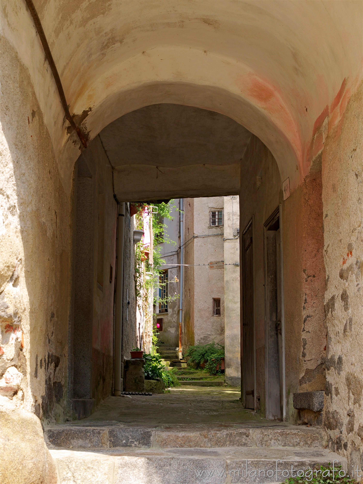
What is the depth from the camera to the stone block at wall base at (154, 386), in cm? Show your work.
Edge pixels: (144, 387), (165, 388)
True size parallel to the image plane ≈ 39.4 cm
Size in the image = √((165 − 144)² + (388 − 387)²) = 21 px
Focal length ≈ 480 px
Distance = focal length × true size ÷ size in the image = 480 × 39.4 ÷ 21 = 900.6 cm
